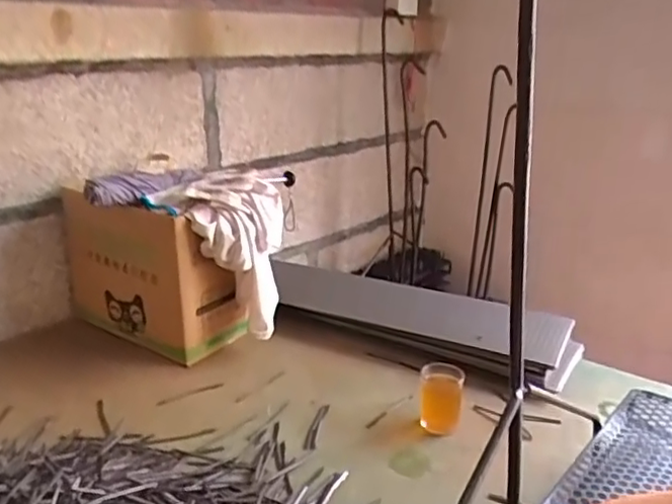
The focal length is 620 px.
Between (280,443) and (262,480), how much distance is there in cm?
7.9

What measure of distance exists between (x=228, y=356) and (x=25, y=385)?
294 millimetres

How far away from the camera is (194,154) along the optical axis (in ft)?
4.420

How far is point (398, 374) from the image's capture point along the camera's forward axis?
38.59 inches

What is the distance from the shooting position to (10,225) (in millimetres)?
1022

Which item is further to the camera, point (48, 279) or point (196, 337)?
point (48, 279)

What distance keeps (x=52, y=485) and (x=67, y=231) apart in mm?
570

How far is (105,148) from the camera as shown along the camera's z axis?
1.149 meters

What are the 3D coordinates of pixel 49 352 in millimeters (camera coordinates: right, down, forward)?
(-458, 161, 996)

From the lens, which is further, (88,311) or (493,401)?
(88,311)

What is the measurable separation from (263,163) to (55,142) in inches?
21.37

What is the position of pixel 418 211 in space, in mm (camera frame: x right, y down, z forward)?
(257, -128, 1947)

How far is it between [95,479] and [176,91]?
32.32 inches

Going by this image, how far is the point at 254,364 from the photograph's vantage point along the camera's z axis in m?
0.990

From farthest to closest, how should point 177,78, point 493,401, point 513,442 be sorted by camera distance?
point 177,78
point 493,401
point 513,442

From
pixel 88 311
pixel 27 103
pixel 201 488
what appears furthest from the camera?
pixel 88 311

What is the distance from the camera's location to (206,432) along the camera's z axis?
82.4 cm

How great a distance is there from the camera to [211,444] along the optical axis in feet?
2.623

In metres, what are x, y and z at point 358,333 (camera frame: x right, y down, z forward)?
(0.038, 0.136, 1.044)

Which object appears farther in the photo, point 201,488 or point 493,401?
point 493,401

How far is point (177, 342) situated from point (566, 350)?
59.9 centimetres

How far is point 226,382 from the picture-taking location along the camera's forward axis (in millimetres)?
942

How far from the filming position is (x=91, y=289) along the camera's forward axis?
108.3 centimetres
